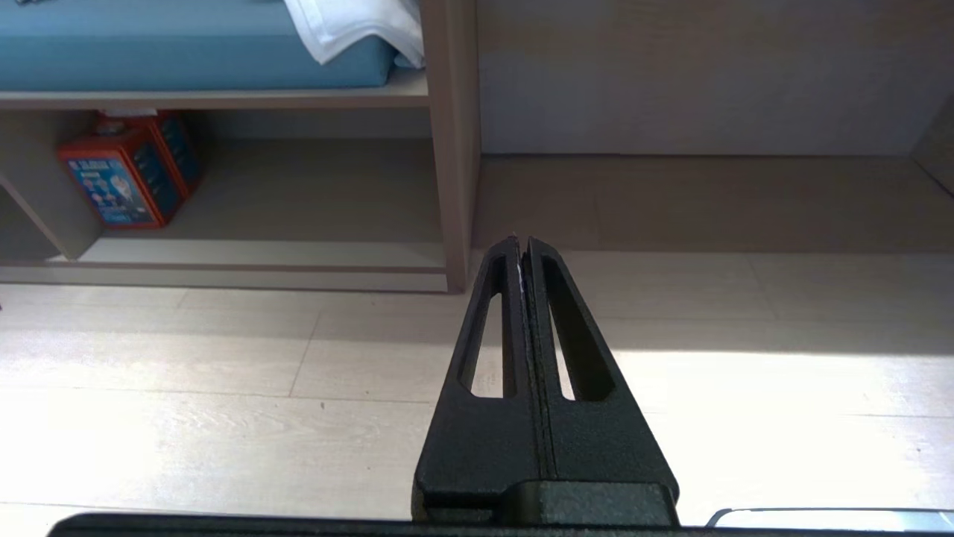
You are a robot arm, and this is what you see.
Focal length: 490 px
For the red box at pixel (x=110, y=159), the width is 17 centimetres.
